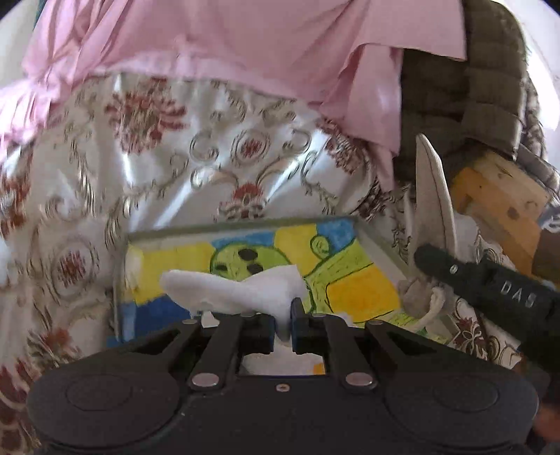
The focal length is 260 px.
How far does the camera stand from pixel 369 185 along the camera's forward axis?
472 millimetres

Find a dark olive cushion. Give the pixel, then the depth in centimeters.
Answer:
(473, 98), 38.7 centimeters

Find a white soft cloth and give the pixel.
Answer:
[237,288]

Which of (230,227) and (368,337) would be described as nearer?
(368,337)

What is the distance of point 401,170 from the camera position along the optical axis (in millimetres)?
557

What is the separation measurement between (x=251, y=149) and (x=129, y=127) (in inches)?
7.92

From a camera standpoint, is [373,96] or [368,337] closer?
[368,337]

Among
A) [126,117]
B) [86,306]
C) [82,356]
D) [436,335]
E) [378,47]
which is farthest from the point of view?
[378,47]

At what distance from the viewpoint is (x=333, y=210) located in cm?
41.7

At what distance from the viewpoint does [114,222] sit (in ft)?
0.907

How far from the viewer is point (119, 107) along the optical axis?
1.095 feet

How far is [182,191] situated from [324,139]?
248 mm

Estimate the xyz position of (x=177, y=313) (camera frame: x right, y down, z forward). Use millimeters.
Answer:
(-109, 72, 249)

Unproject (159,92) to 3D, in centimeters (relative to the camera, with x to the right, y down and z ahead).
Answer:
(-21.9, -26.4, 36.8)

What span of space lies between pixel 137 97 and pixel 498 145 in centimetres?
67.1

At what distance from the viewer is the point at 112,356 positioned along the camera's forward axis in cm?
6.2

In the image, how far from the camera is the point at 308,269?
34.4 cm

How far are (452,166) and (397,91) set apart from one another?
210mm

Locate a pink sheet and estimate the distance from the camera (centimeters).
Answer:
(227, 42), 54.4 centimeters

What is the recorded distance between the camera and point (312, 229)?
389 mm
